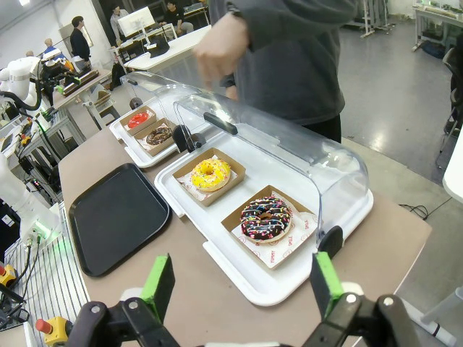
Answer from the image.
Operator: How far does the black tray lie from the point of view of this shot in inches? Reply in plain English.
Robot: Approximately 25.0 in.
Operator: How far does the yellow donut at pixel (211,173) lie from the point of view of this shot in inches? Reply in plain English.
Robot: Approximately 23.8 in.
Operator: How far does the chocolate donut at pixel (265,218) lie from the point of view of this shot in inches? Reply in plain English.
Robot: Approximately 17.9 in.
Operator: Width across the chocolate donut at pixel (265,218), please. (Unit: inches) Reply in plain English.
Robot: I'd say 3.5 in.
